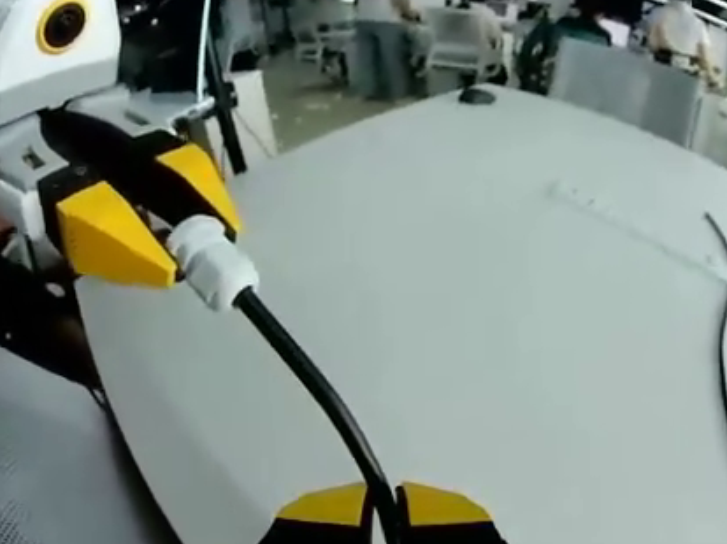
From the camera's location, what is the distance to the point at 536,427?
0.23 metres

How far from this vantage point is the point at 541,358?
0.899ft

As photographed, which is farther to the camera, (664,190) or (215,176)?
(664,190)

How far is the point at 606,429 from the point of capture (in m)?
0.22

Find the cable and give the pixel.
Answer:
(316, 379)

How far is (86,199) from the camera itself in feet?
0.31

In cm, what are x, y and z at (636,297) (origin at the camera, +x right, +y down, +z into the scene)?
(28.4, 2.0, 31.1)

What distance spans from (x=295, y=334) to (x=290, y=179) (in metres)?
0.33

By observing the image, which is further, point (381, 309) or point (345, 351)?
point (381, 309)

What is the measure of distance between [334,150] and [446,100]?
0.42 metres

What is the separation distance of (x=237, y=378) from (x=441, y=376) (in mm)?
168

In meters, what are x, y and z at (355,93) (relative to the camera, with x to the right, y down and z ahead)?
(-0.088, -1.840, 3.517)

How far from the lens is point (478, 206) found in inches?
18.09

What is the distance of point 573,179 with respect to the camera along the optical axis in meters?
0.51

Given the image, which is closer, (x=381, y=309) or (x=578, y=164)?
(x=381, y=309)

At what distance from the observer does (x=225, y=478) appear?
0.22 metres

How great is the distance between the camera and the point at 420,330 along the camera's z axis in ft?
1.02

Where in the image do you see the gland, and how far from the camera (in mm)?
(215, 267), 101 mm

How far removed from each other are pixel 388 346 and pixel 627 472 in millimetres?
219
